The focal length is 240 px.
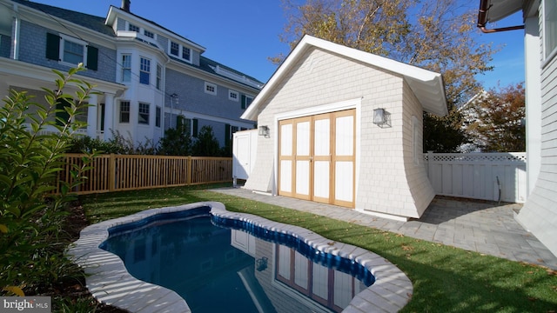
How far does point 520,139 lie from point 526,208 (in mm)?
7959

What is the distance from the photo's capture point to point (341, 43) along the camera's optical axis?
1360 centimetres

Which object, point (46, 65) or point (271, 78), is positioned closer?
point (271, 78)

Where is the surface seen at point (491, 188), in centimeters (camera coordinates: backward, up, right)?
(-768, -102, 683)

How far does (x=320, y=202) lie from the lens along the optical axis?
7.00m

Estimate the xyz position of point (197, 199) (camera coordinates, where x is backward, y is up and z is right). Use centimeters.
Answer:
(-754, -136, -254)

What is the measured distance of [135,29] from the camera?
1421 cm

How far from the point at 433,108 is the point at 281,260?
728cm

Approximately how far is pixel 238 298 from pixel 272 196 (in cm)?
534

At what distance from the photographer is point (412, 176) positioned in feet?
18.8

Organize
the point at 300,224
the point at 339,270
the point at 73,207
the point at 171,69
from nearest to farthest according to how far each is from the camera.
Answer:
the point at 339,270, the point at 300,224, the point at 73,207, the point at 171,69

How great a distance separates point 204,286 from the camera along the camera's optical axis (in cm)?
318

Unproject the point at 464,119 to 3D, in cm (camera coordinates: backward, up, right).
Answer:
(-1103, 171, 857)

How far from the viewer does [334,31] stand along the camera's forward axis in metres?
13.5

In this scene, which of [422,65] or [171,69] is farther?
[171,69]

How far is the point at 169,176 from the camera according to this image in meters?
10.3

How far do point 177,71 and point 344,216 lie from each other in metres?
14.6

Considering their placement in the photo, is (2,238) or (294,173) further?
(294,173)

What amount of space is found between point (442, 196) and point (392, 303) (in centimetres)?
808

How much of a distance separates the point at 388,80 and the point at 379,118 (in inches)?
38.5

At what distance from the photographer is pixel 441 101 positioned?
6.85 m

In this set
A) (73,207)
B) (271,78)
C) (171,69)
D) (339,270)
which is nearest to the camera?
(339,270)

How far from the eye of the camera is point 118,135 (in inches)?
439
